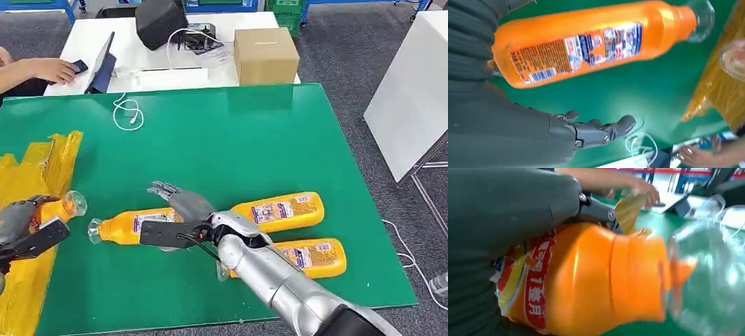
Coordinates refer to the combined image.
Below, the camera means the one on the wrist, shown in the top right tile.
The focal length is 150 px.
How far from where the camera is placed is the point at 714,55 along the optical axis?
1.056 feet

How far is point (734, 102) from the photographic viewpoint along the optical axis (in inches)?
12.94

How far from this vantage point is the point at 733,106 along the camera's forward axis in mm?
331

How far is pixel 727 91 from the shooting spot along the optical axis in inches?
13.33

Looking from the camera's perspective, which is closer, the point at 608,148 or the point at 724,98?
the point at 724,98

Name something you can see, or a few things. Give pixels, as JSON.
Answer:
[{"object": "bottle", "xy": [588, 45]}]

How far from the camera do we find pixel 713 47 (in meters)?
0.311

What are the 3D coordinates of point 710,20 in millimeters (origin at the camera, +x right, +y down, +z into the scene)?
(199, -114, 263)

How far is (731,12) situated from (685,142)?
56.1cm

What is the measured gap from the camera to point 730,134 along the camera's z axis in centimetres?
70.3

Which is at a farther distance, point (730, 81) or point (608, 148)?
point (608, 148)

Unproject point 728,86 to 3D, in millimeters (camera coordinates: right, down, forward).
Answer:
(294, 3, 335)

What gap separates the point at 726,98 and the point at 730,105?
1.6 cm

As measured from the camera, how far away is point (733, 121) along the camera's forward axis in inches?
13.38

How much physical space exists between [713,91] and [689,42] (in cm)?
17.8

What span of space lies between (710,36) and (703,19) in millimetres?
47

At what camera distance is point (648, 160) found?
0.665m
